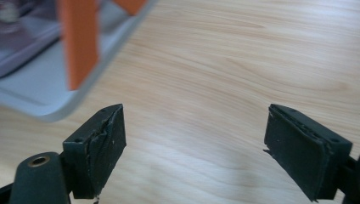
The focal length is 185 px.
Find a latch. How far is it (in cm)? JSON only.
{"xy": [79, 40], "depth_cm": 14.7}
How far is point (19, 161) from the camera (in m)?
0.139
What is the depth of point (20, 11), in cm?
22.8
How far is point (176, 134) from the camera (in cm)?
14.1
